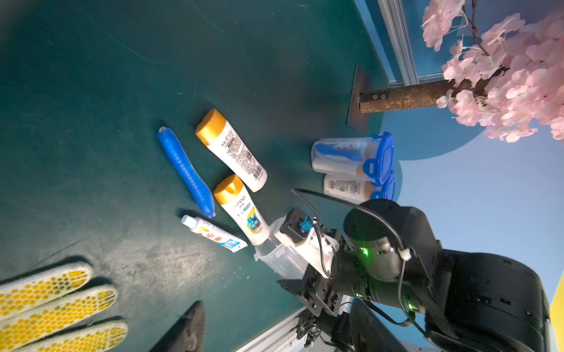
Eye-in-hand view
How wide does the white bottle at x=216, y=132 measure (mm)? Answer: Approximately 35 millimetres.
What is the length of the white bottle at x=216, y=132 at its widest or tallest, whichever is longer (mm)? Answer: I make the white bottle at x=216, y=132 about 119 millimetres.
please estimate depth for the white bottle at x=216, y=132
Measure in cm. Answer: It's roughly 23.1 centimetres from the lens.
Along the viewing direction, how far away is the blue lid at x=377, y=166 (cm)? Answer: It's 33.9 centimetres away.
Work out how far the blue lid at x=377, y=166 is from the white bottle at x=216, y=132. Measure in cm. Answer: My estimate is 26.7 centimetres.
